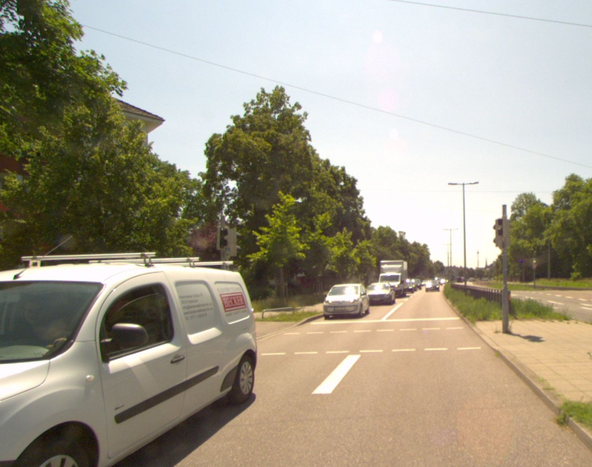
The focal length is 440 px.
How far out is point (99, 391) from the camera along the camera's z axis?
3.54m

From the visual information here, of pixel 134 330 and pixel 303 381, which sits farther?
pixel 303 381

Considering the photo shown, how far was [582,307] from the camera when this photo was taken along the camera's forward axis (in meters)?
19.7

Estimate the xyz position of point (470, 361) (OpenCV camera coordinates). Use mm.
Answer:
(3363, 2470, 7804)

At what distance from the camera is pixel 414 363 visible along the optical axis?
26.4ft

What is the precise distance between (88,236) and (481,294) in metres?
18.5

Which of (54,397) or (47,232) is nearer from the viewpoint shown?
(54,397)

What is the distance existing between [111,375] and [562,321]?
42.6 ft

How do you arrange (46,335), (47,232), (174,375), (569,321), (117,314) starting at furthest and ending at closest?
(47,232)
(569,321)
(46,335)
(174,375)
(117,314)

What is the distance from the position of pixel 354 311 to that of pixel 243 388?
12771 millimetres

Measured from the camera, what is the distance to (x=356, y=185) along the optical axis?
60.7 meters

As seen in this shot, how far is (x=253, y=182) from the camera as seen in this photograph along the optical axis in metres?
31.3

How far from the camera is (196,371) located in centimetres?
478

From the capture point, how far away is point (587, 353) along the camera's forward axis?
715cm

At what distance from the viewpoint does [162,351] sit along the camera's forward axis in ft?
14.6

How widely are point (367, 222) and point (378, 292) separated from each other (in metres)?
34.8

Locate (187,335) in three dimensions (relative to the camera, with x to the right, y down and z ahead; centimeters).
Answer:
(-101, 104, 479)

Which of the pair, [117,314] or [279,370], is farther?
[279,370]

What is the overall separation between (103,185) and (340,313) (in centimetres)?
1275

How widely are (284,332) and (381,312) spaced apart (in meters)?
8.18

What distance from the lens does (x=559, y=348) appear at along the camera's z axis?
26.2 feet

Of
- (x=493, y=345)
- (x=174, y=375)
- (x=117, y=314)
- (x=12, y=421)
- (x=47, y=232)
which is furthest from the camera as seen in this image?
(x=47, y=232)

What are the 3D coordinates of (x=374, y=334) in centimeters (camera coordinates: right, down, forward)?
(241, 306, 1310)
